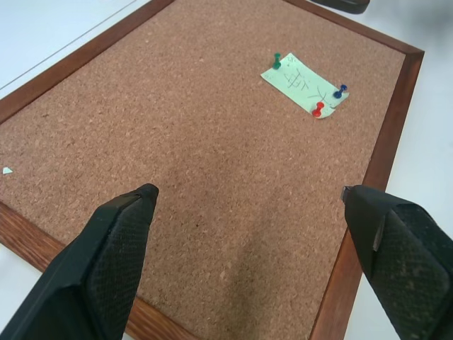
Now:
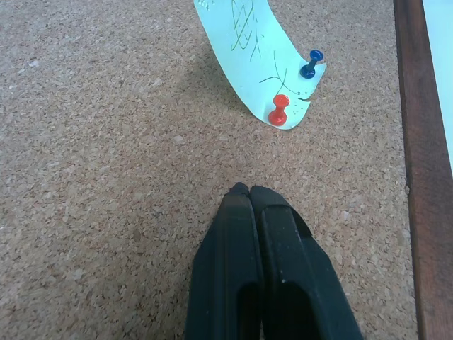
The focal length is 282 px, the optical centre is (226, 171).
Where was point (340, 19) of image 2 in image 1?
[365, 69]
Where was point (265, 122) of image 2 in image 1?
[310, 114]
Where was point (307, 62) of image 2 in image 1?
[338, 90]
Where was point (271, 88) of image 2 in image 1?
[315, 100]
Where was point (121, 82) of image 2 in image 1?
[242, 78]
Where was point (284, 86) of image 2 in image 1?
[323, 99]
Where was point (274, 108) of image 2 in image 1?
[315, 108]
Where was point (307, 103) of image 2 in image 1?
[333, 110]
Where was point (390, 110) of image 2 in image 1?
[375, 124]
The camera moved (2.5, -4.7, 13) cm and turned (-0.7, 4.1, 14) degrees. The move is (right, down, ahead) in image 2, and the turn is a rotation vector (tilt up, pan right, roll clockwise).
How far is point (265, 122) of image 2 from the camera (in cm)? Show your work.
Same point in image 1: (310, 114)
Lens distortion: small
Without the rotation = (310, 114) rotated by (0.7, -4.1, -14) degrees = (273, 95)
Parallax in y = 95 - 122 = -27 px
Pixels from centre = 95 - 171 = -76 px
Depth = (focal length * move down - pixels from centre * move ahead) / parallax = (282 * (-4.7) - (-76) * 13) / (-27) = (-1325.4 - (-988)) / (-27) = -337.4 / (-27) = 12.5 cm
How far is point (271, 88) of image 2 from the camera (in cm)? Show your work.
Same point in image 1: (315, 100)
Lens distortion: small
Without the rotation = (315, 100) rotated by (0.7, -4.1, -14) degrees = (274, 81)
Parallax in y = 81 - 88 = -7 px, too small to triangulate
Depth ≈ 13.5 cm
